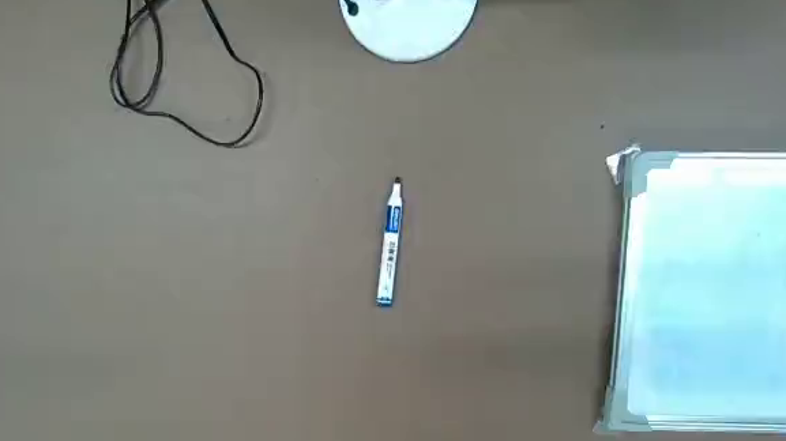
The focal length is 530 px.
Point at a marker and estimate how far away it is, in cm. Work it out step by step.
Position in the image: (395, 202)
Edges: (384, 306), (398, 177)
Span in pixels = √((398 - 384)² + (306 - 177)²) = 130 px
Real span ≈ 13.6 cm
Distance = focal length × real span / span in pixels = 530 × 13.6 / 130 = 55.4 cm
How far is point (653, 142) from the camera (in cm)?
53.7
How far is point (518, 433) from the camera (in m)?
0.589
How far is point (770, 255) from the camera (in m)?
0.541
